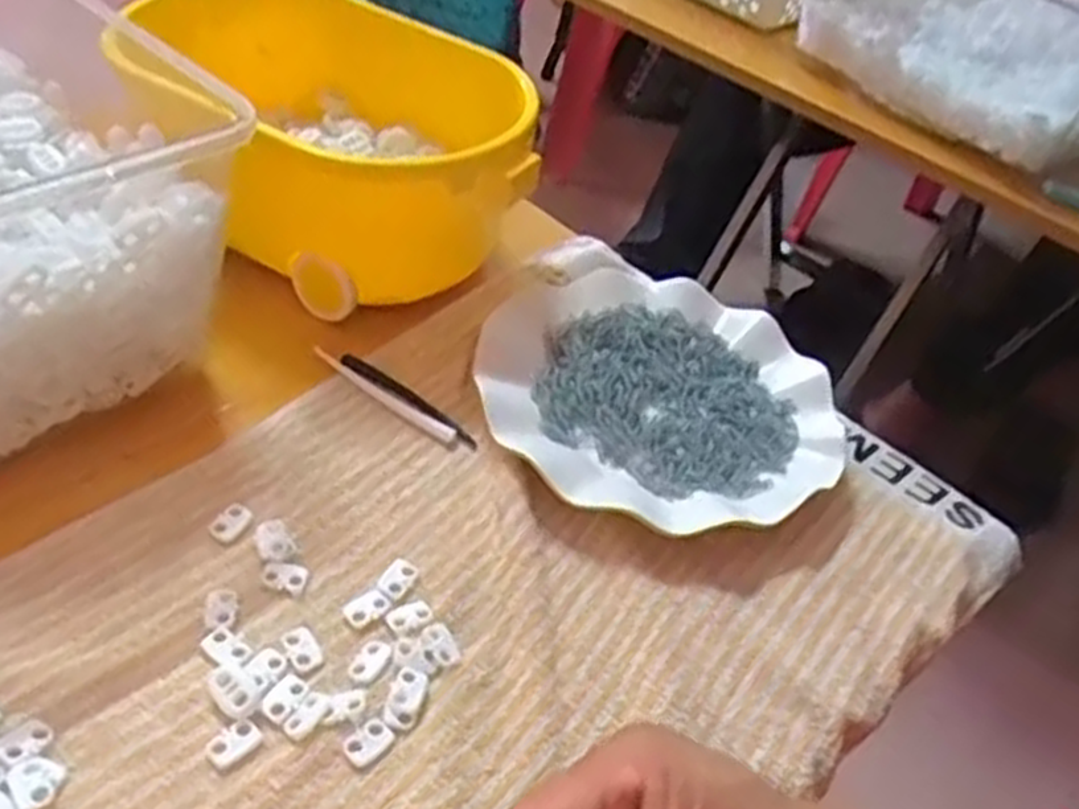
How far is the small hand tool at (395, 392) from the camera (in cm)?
50.0
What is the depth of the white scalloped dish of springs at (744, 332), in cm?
51.9
